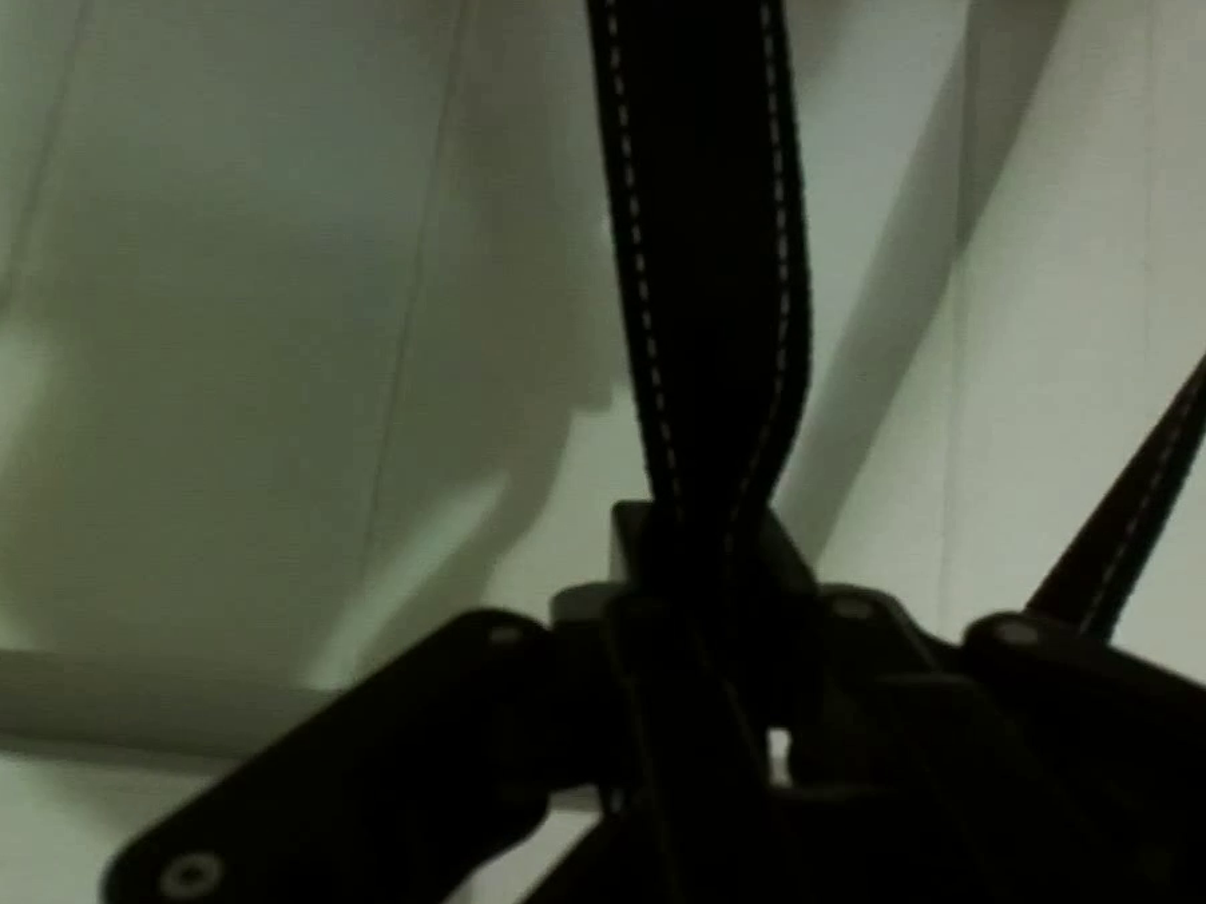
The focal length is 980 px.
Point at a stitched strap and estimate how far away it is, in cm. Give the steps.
Pixel: (690, 34)
Endpoints: (619, 283), (805, 262)
Apparent size = √((805 − 619)² + (283 − 262)²) = 187 px
Real size ≈ 2.6 cm
Distance from the camera = focal length × real size ÷ apparent size = 980 × 2.6 ÷ 187 = 13.6 cm
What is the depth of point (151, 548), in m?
0.202
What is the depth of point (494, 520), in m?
0.231
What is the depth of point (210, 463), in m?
0.209
